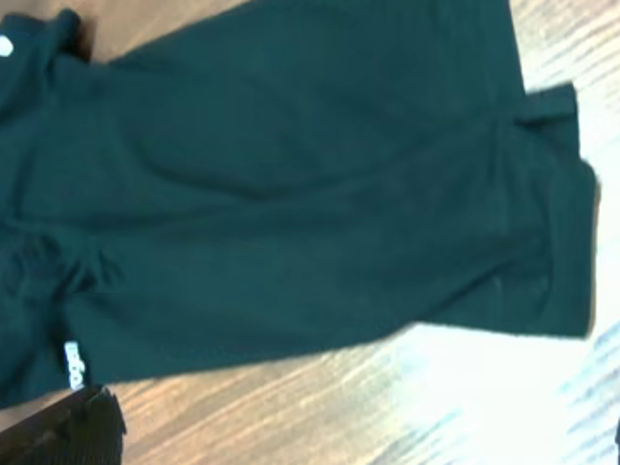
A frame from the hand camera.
Question: What's the fingertip-to-target distance if the target is the white tag located at [76, 367] (centimeters)?
Answer: 44.6 centimeters.

Question: how far is the hand from the fabric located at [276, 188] at the finger tips
Measure in centimeters.
Answer: 33.9 centimeters.

